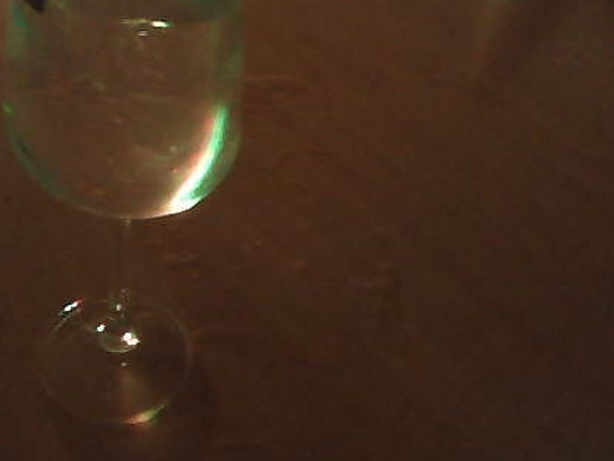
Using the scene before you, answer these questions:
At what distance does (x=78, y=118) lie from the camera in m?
0.18

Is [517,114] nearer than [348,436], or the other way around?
[348,436]

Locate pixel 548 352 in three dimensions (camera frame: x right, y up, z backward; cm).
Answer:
(13.7, -7.0, -39.1)

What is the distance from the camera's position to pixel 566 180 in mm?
516

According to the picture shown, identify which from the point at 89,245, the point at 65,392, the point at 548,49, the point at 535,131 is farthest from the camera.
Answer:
the point at 548,49

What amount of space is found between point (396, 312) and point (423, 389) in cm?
5.0

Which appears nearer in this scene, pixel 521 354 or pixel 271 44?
pixel 521 354

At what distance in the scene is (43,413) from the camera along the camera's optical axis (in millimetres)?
298

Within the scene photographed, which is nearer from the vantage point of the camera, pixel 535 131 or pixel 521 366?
pixel 521 366

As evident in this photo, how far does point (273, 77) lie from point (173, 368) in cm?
28.3

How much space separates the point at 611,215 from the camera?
49.7 centimetres

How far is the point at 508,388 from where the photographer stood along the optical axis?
1.204 ft

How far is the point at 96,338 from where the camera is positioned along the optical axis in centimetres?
33.0

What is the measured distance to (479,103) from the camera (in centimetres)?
56.9

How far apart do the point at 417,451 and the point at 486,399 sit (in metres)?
0.05

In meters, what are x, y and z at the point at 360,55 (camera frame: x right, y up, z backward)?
(0.045, 0.151, -0.585)

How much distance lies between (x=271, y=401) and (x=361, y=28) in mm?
400

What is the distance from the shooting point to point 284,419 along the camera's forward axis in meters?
0.32

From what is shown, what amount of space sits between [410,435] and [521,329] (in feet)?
0.36

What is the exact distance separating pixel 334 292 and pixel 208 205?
98 mm

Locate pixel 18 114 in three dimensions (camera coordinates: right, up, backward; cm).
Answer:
(-8.5, 3.4, -19.4)

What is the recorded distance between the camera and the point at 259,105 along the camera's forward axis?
1.651 ft

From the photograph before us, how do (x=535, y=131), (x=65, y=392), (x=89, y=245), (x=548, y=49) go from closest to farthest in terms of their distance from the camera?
(x=65, y=392)
(x=89, y=245)
(x=535, y=131)
(x=548, y=49)
